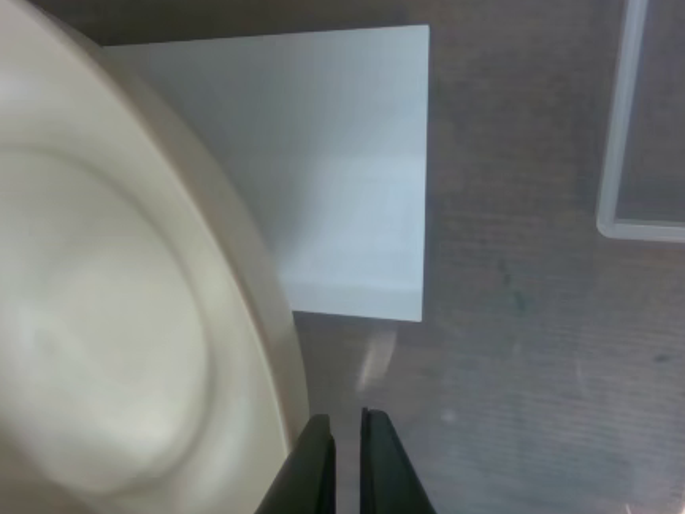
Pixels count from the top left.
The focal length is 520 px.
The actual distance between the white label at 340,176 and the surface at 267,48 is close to 1.5 in.
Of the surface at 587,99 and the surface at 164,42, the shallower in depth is the surface at 587,99.
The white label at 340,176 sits 5.4 in from the camera.
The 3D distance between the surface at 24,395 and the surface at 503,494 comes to 6.3 in.
